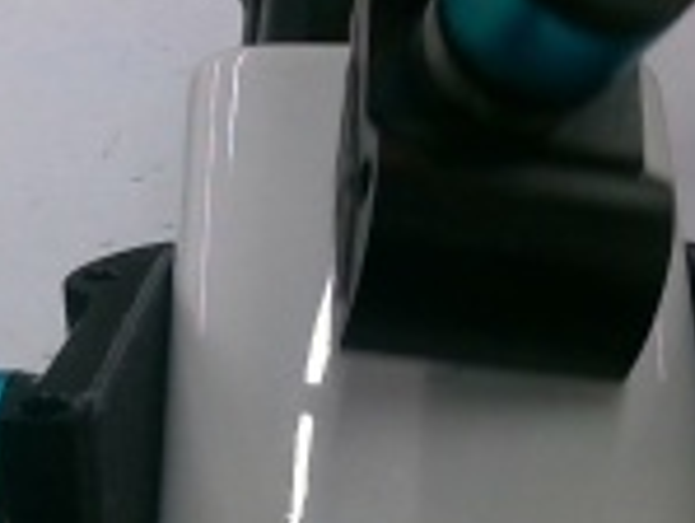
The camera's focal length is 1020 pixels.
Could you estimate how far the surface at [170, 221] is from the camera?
302 mm
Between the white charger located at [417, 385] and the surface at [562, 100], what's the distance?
27 mm
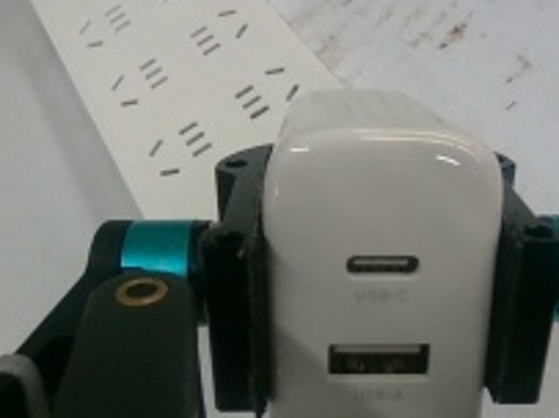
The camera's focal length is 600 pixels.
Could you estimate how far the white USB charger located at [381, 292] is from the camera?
87 mm
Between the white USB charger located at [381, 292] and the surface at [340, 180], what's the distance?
18 mm
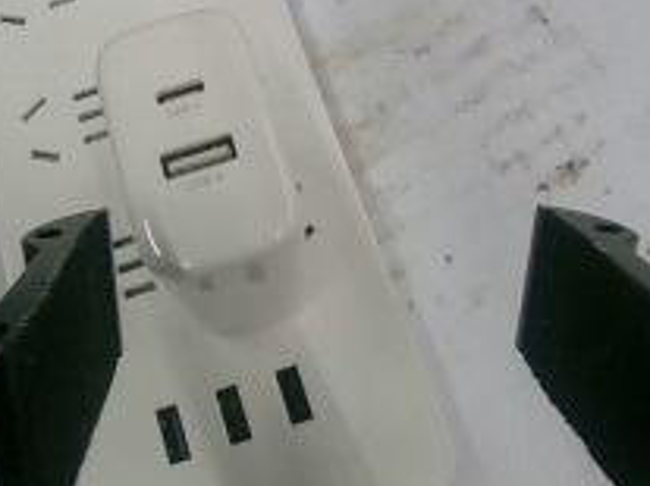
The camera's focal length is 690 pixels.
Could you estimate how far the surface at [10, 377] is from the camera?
72 mm
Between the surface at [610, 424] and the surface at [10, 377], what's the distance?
75 mm
